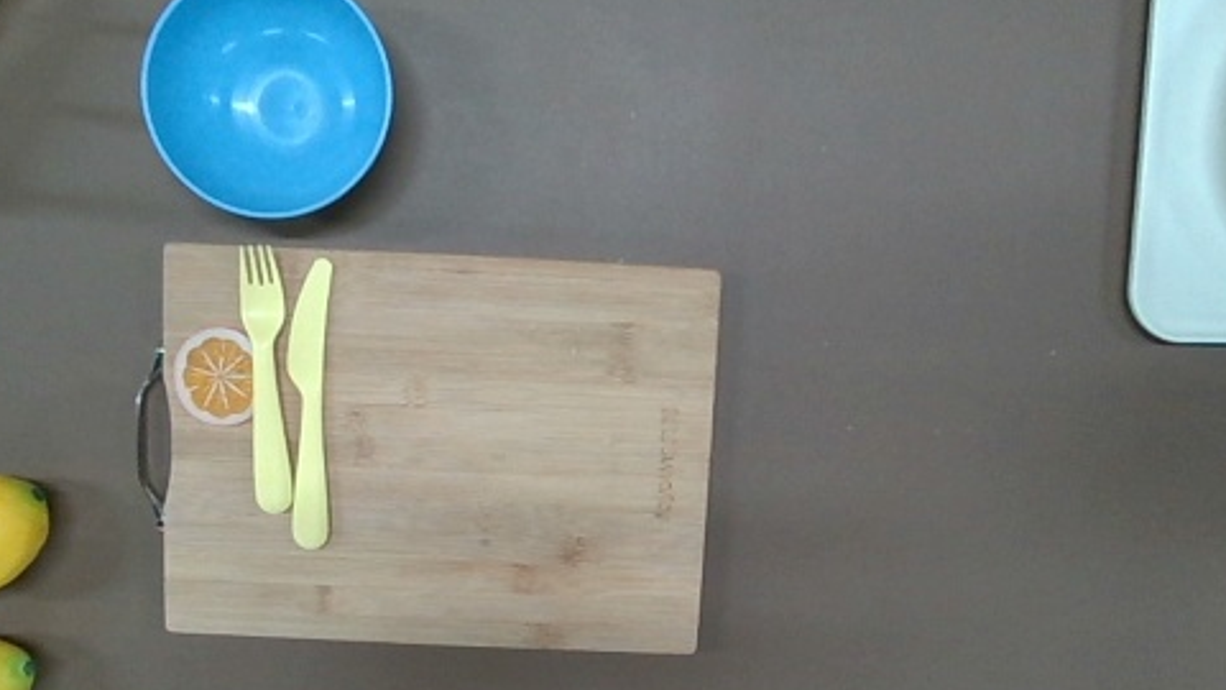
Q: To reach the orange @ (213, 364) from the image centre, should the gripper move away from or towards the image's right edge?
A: away from
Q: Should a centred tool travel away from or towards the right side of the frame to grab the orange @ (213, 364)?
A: away from
